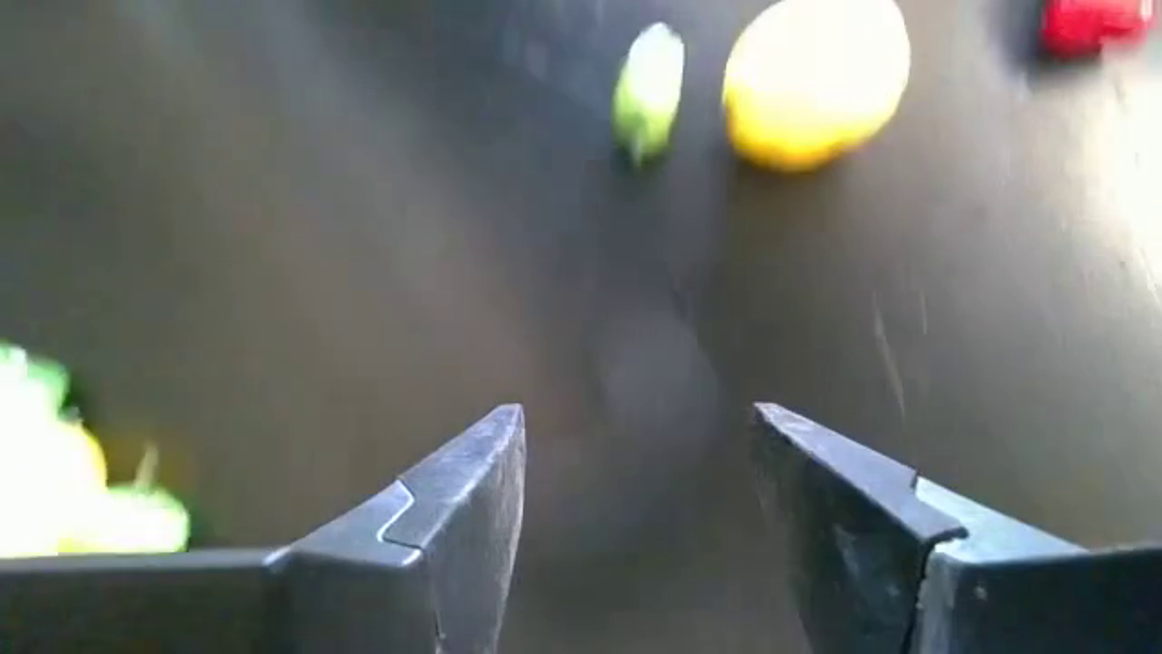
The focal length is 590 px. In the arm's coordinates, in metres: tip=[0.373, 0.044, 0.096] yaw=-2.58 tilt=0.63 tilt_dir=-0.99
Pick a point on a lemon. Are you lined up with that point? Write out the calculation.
Lemon: pixel (816, 80)
Where the gripper would land, going straight down: (628, 461)
Error right in the image ≈ 0.062 m
Error up in the image ≈ 0.118 m
Image right, in the arm's axes = (cos(yaw), sin(yaw)) = (cos(-2.58), sin(-2.58)) = (-0.846, -0.533)
Image up, in the arm's axes = (-sin(yaw), cos(yaw)) = (0.533, -0.846)
Move = error right × image right + error up × image up = 0.062 × (-0.846, -0.533) + 0.118 × (0.533, -0.846) = (0.010, -0.133) m
Goal = tip + move = (0.373, 0.044) + (0.010, -0.133) = (0.383, -0.089) m
Distance to move = √(0.010² + (-0.133)²) = 0.133 m
Lined up (within 0.02 m)? 0.133 ≥ 0.02, so no
